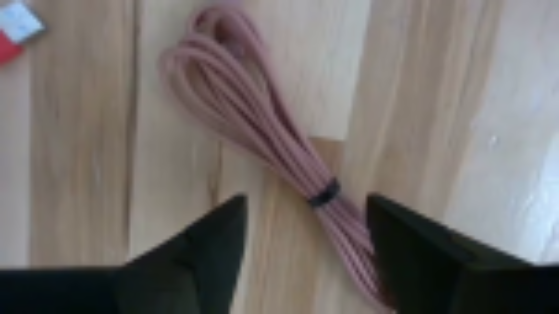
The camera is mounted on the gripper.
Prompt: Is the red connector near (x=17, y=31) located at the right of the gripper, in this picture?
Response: no

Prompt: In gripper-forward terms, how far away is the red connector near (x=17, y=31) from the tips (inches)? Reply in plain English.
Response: Around 0.9 inches forward.

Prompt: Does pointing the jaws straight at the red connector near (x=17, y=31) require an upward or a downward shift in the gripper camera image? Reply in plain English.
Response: Looks like up.

